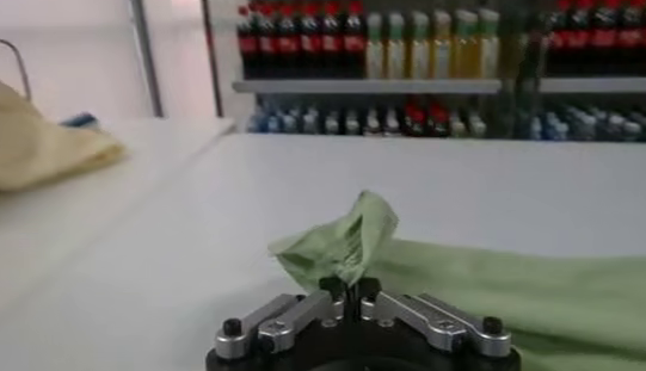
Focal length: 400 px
In three-dimensional space, how far apart are the spot at pixel (x=472, y=122) and the spot at pixel (x=422, y=169)?
41.0 inches.
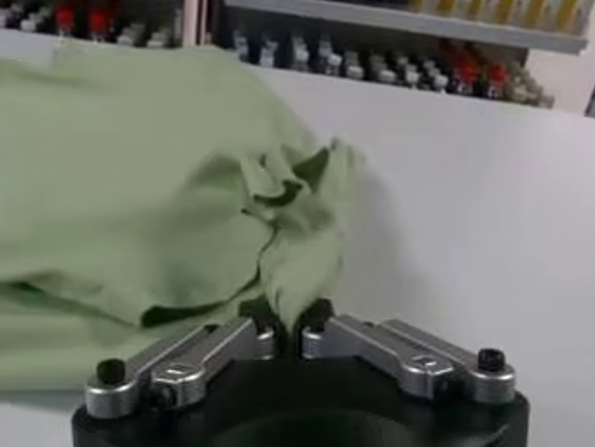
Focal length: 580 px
In three-dimensional space, how far apart are the spot at pixel (x=531, y=20) and the spot at pixel (x=25, y=360)?
56.0 inches.
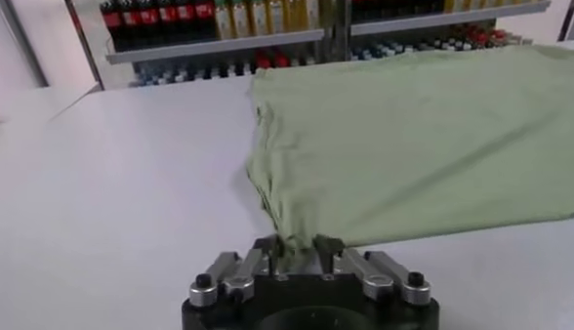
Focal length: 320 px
In three-dimensional space, how far apart are the spot at pixel (x=409, y=196) and the spot at pixel (x=548, y=31)?
69.7 inches.
